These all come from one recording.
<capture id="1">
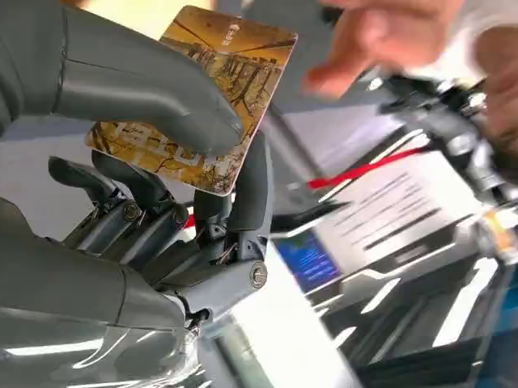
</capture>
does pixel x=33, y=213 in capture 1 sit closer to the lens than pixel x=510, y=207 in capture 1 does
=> no
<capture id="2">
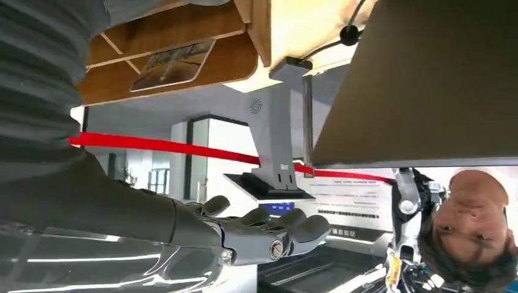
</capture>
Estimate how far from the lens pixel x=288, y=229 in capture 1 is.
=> 1.30m
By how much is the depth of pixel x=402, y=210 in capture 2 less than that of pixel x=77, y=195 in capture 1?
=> 0.78m
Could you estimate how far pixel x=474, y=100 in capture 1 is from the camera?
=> 1.72m
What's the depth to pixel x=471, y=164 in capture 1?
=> 1.63m
